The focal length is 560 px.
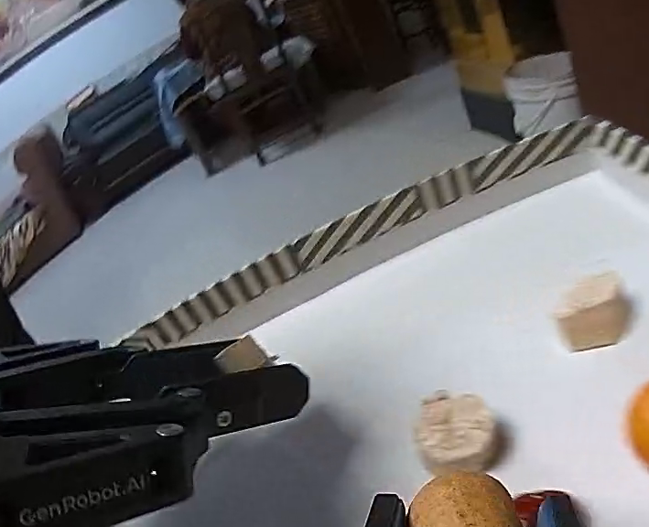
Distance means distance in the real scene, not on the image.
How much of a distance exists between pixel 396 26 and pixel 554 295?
387.8 centimetres

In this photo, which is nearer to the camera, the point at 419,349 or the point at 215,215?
the point at 419,349

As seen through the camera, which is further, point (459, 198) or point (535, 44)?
point (535, 44)

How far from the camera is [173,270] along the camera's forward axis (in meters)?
2.625

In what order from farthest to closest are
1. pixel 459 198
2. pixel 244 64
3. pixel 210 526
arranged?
1. pixel 244 64
2. pixel 459 198
3. pixel 210 526

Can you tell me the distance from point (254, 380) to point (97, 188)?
14.921 feet

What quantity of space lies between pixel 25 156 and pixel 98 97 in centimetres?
75.1

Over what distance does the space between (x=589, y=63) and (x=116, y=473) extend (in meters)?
1.693

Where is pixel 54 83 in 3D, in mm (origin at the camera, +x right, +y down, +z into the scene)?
(-2359, -1594, 4291)

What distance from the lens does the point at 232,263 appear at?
2.344 meters

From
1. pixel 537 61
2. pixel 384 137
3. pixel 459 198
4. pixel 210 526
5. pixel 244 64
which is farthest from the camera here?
pixel 244 64

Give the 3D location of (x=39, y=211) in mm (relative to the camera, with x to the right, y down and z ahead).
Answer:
(-2276, -495, 4086)

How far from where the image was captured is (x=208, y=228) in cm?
285.0

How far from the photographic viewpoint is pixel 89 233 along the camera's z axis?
13.393 feet

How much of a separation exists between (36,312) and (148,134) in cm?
165.9

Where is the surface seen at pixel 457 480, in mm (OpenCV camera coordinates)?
(26, 44, 106)

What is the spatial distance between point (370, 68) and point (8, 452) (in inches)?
148.71

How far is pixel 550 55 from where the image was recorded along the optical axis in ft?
6.116

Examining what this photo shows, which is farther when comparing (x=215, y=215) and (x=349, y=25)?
(x=349, y=25)

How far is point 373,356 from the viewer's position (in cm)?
25.5

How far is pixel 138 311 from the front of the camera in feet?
8.060

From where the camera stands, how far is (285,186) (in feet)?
9.257

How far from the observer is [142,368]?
197mm
